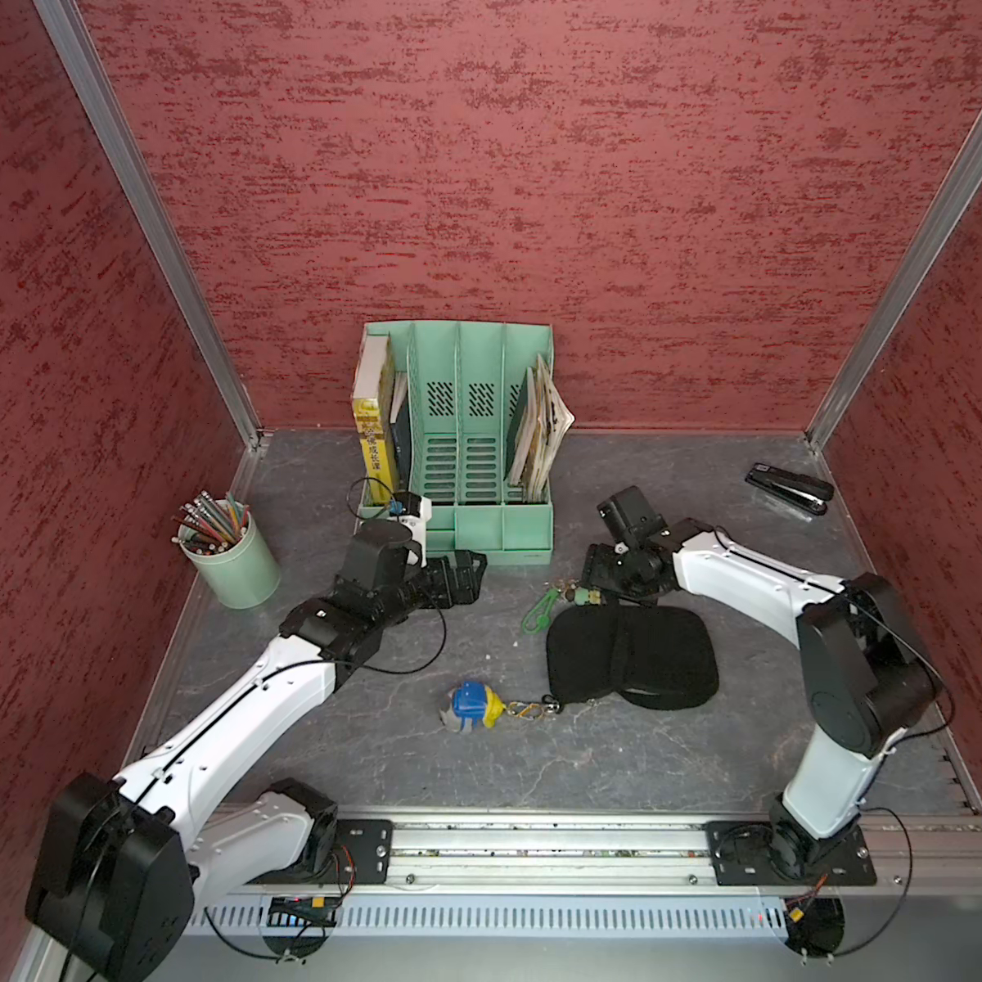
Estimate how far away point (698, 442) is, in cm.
122.5
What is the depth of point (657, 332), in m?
1.08
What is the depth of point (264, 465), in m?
1.20
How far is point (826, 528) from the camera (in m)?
1.09
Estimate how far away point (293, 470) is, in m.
1.17
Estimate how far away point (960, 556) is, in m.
0.89
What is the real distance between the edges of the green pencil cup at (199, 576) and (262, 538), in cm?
11.9
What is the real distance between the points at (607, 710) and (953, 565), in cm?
57.1
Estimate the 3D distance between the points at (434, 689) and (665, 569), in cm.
41.6
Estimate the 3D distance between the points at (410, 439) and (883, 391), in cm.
85.6
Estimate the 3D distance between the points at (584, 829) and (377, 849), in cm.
26.9
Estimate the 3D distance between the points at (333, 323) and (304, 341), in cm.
7.5
